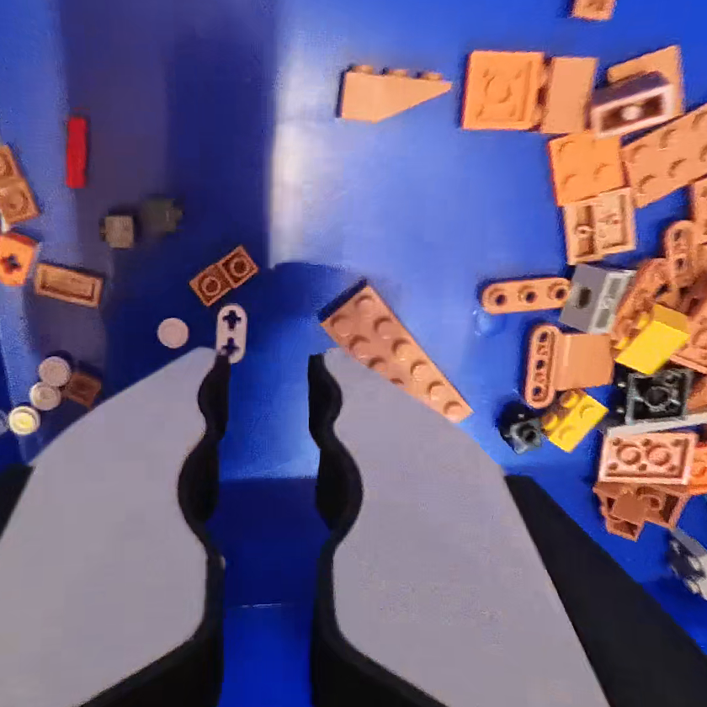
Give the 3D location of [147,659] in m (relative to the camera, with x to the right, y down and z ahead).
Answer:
(-0.021, 0.031, 0.065)

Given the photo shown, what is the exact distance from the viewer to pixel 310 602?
208 millimetres

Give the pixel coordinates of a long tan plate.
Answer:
(391, 358)

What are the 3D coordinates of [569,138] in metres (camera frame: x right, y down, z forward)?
(0.049, -0.049, 0.172)

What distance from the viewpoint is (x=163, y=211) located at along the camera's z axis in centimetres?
15.5

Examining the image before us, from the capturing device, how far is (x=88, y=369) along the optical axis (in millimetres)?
171

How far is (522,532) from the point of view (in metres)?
0.088

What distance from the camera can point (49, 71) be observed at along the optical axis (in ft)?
0.487

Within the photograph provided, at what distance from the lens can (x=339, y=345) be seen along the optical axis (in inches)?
7.08

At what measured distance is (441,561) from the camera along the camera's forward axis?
3.24 inches

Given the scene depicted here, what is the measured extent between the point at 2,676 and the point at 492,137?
6.04 inches

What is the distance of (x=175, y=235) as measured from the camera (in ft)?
0.541
